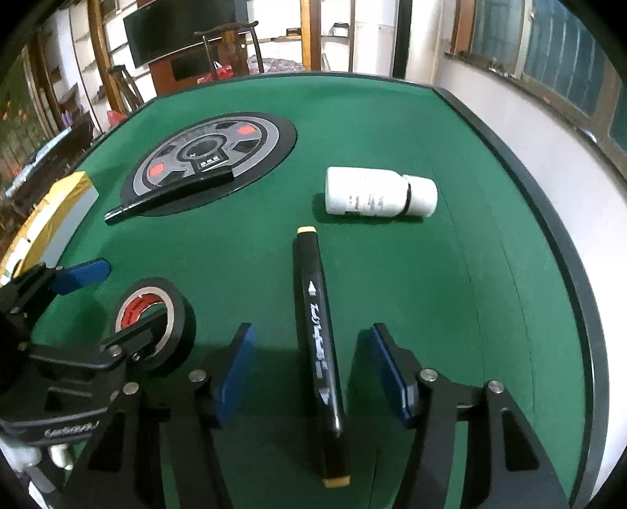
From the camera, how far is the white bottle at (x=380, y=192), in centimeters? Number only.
14.4

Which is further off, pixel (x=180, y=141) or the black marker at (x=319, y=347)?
pixel (x=180, y=141)

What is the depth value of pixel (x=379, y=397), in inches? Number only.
4.2

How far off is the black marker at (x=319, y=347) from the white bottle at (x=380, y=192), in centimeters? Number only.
10.0

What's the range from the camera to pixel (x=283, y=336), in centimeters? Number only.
12.6

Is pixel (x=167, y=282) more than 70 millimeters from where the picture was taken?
Yes.

